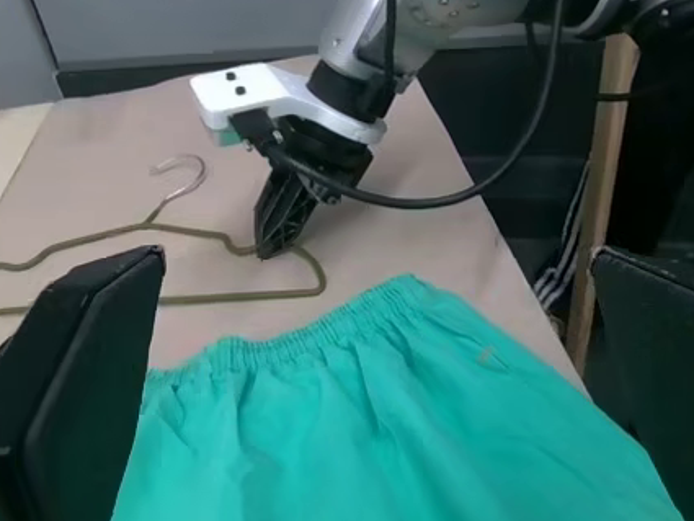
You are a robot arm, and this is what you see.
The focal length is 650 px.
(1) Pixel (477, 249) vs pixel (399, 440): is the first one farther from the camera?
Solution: yes
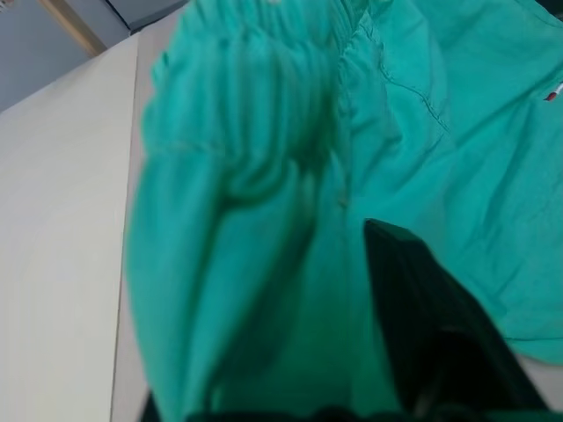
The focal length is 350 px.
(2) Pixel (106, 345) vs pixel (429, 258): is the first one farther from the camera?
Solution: yes
